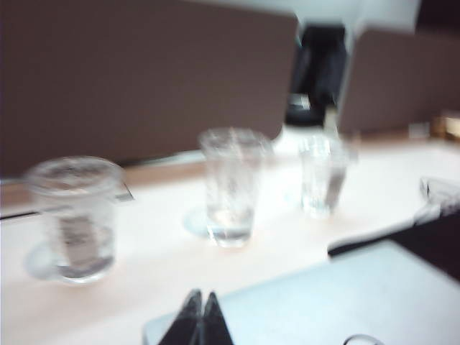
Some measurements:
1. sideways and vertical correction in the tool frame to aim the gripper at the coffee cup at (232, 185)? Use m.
right: 0.002 m, down: 0.142 m
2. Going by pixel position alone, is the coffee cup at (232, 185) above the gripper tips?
yes
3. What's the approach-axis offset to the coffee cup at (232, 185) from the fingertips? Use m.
0.302 m
